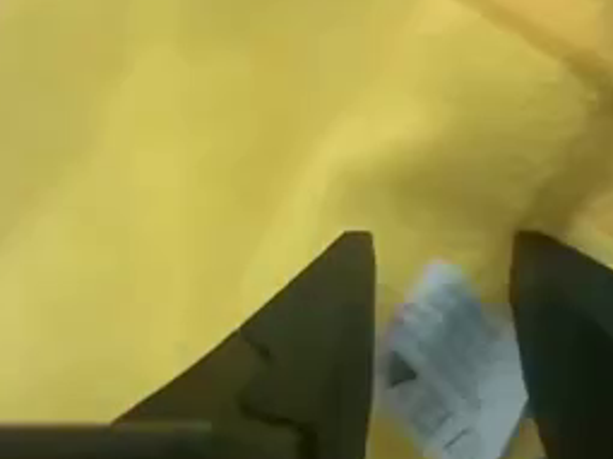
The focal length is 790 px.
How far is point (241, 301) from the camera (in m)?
0.13
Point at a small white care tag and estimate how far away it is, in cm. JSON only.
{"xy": [448, 364], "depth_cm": 11.2}
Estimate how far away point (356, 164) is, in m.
0.12
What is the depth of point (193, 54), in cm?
15.3
